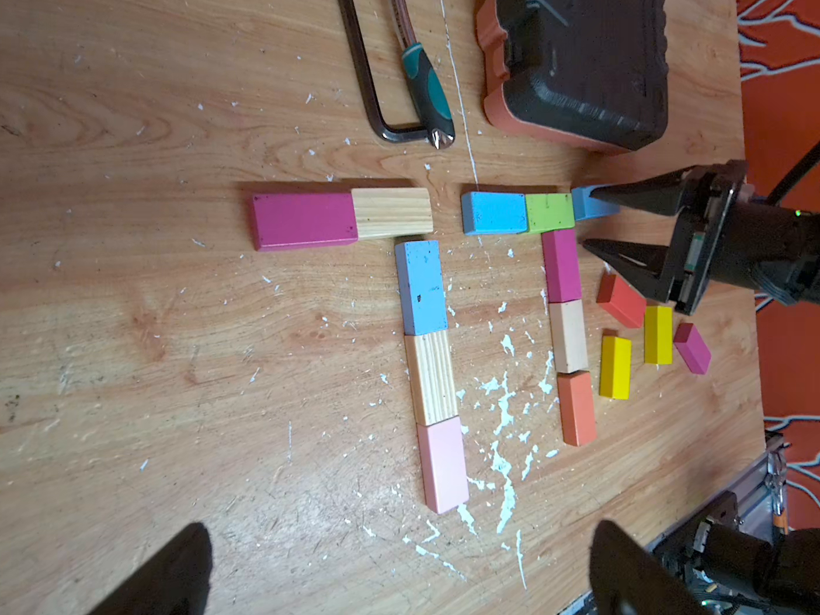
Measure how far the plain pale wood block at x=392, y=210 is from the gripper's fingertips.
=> About 20.3 cm.
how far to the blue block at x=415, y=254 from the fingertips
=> Around 19.7 cm, I'd say.
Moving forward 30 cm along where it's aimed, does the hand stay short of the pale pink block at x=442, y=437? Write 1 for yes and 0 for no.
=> 0
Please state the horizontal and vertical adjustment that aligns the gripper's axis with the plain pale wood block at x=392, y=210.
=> It's 0.5 cm left and 3.1 cm up in the gripper's frame.
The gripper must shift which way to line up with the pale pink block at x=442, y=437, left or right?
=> Should be right.
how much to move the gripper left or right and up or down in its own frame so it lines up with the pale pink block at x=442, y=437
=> The in-plane displacement from the gripper axis to the pale pink block at x=442, y=437 amounts to 3.1 cm right and 10.9 cm down.
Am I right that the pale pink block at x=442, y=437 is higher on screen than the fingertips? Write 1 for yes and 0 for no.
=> 1.
